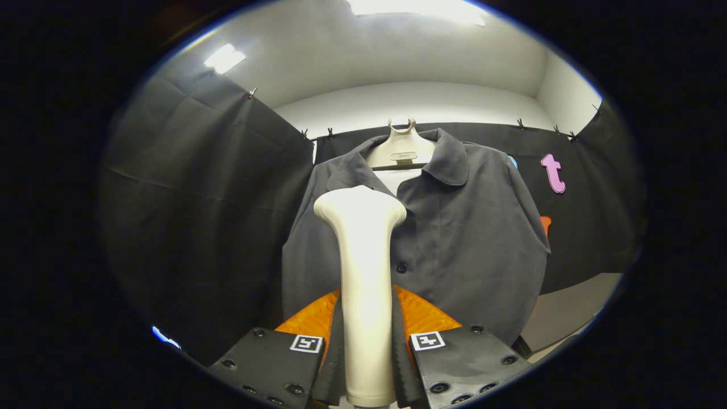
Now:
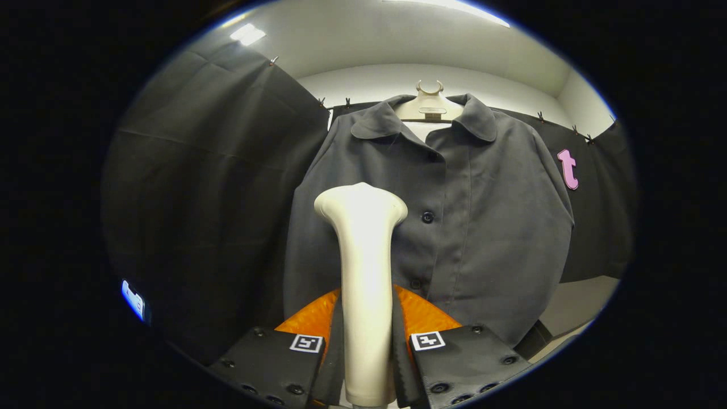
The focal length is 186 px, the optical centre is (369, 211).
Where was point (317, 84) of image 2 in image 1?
[299, 112]
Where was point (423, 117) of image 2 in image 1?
[395, 164]
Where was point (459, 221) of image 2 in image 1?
[431, 269]
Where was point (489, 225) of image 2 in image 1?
[460, 269]
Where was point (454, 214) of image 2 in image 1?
[426, 263]
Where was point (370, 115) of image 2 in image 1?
[344, 165]
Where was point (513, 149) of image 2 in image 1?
[485, 188]
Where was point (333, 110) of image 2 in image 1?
[316, 141]
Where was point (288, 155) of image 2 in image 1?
[276, 192]
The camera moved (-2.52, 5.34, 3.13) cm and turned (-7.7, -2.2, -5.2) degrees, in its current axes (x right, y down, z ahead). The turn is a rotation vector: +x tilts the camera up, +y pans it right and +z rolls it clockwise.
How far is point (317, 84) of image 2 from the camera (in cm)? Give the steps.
In image 1: (299, 112)
Lens distortion: too large to triangulate
Depth ≈ 188.9 cm
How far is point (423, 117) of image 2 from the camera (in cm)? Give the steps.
In image 1: (395, 164)
Lens distortion: too large to triangulate
Depth ≈ 27.8 cm
